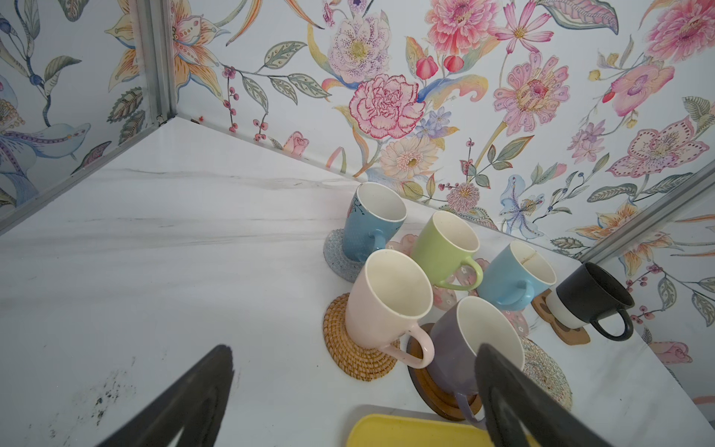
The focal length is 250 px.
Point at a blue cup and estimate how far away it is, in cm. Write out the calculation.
Location: (363, 222)
Edge pixels: (351, 259), (389, 188)
Size in the image = √((389 − 351)² + (259 − 188)²) = 81 px
Physical size ≈ 12.1 cm
Depth = focal length × physical size ÷ size in the image = 250 × 12.1 ÷ 81 = 37.3 cm
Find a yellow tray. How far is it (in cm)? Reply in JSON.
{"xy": [378, 430], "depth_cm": 26.1}
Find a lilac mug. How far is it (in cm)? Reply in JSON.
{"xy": [473, 323], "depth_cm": 32.2}
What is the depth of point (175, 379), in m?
0.23
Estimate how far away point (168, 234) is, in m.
0.33
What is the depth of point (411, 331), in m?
0.26
